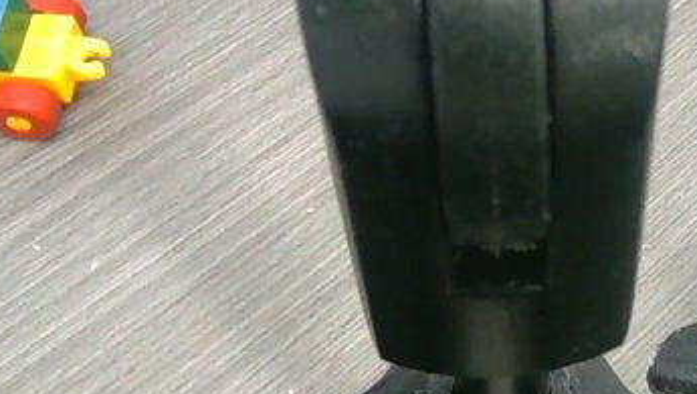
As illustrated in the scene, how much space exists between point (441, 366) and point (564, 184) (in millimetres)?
25

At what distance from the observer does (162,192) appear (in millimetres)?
384

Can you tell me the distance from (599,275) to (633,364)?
0.28 metres

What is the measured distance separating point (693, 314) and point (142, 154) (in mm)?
242

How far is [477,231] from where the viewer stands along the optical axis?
69 mm

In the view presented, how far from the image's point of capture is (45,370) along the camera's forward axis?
0.35m

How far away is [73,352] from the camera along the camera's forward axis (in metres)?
0.35

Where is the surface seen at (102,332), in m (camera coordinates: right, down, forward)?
(-0.092, 0.052, 0.357)

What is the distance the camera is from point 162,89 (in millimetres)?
410

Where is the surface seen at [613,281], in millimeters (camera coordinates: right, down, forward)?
(23, 7, 74)

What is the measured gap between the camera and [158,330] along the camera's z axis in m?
0.35

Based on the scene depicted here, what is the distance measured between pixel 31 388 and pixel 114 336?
0.110 ft

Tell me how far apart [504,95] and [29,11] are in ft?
1.20

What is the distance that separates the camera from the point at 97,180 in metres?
0.39

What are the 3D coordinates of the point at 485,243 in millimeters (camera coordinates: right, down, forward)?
(11, 4, 70)

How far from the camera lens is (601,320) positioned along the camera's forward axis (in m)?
0.08

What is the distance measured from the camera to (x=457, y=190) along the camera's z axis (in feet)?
0.22
